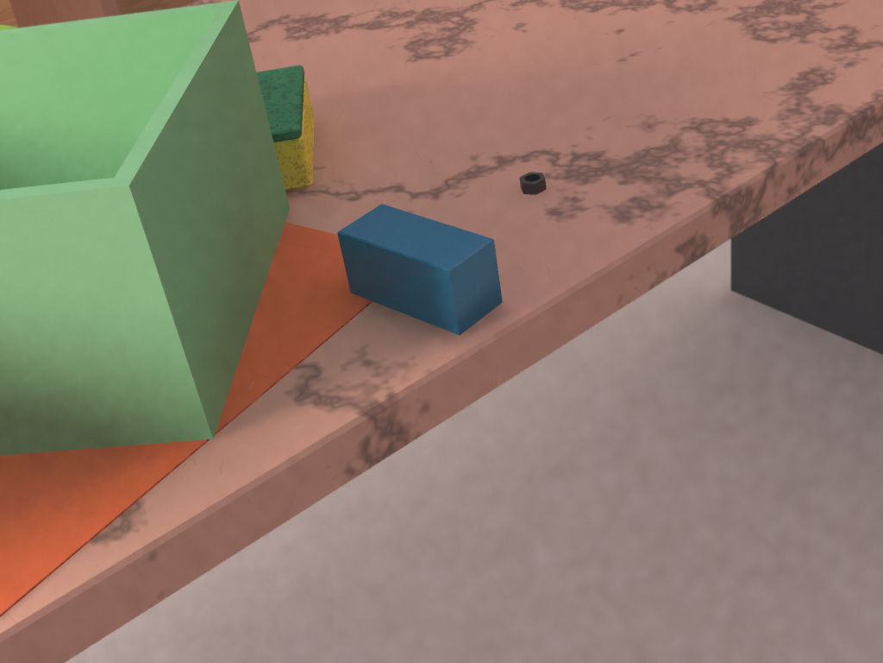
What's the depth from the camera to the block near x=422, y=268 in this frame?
Roughly 511 mm.
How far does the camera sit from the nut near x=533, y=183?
That's 616 mm.
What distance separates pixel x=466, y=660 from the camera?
Pixel x=466, y=660 sits about 1227 mm away.
